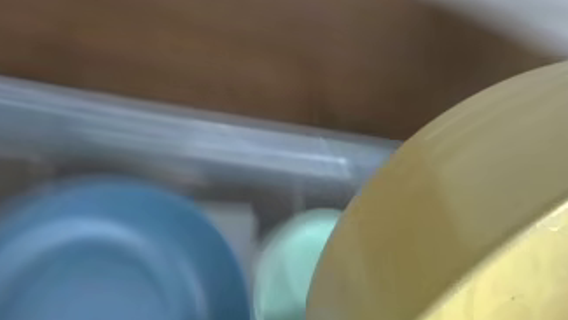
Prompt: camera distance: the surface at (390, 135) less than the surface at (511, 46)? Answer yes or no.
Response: yes

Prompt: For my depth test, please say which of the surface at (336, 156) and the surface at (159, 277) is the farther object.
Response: the surface at (336, 156)

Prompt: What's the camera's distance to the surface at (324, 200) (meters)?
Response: 0.501 m

